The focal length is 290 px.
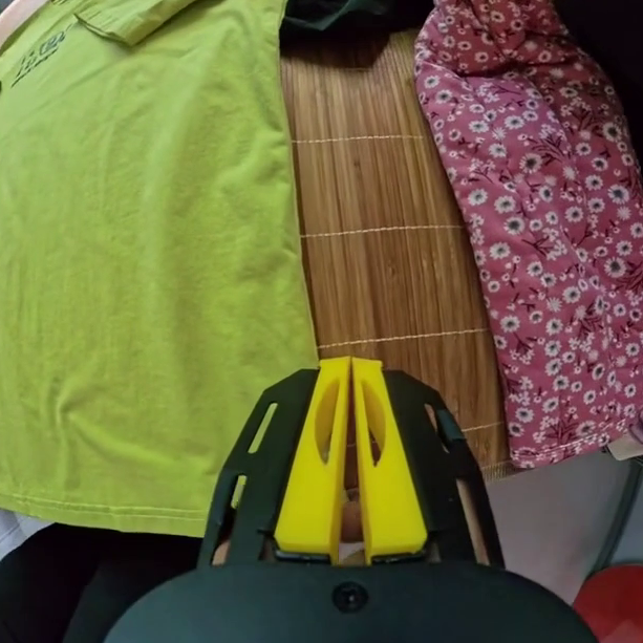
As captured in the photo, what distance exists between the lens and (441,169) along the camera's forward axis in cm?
16.1

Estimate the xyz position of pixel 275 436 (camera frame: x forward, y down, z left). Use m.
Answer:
(0.079, 0.033, 0.014)

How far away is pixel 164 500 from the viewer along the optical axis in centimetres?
15.4

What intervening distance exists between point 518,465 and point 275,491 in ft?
0.540

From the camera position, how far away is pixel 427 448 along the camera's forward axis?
0.071 m

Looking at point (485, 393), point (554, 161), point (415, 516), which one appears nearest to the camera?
point (415, 516)

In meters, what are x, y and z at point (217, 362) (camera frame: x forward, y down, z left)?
(0.158, 0.021, 0.058)

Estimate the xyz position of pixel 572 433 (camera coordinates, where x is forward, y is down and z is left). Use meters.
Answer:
(0.123, 0.061, -0.149)

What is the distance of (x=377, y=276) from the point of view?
0.532ft

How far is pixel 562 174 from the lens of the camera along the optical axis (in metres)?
0.116

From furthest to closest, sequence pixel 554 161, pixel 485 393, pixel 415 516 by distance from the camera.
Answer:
1. pixel 485 393
2. pixel 554 161
3. pixel 415 516

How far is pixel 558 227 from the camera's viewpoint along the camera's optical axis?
0.123 meters

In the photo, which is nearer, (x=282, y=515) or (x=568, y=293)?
(x=282, y=515)

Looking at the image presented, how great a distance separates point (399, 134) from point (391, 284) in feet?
0.323

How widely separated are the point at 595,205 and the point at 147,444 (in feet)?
1.001

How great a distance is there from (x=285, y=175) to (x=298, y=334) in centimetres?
9.2

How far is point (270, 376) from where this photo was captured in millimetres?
159

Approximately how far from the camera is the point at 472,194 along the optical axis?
141 mm

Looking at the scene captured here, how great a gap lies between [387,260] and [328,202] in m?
0.047

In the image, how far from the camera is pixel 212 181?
160mm

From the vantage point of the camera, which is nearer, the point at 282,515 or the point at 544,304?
the point at 282,515

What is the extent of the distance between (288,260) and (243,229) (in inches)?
1.25
